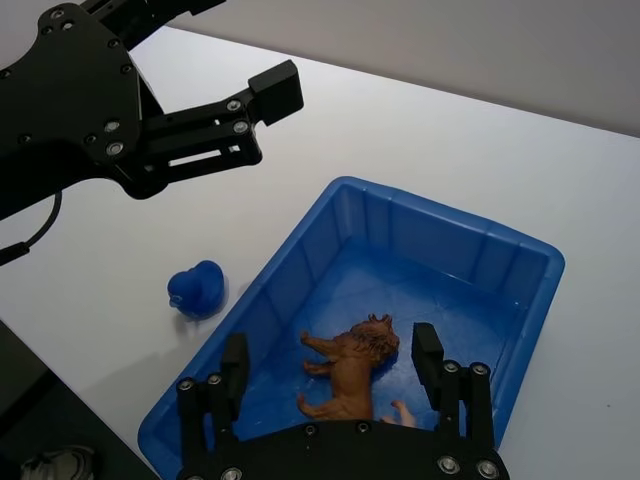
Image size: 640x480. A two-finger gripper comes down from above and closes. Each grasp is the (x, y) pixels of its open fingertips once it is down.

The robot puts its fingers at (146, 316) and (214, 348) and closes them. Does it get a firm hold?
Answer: No

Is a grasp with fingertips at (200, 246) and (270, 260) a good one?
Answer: No

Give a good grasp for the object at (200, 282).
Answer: [[165, 318], [233, 265]]

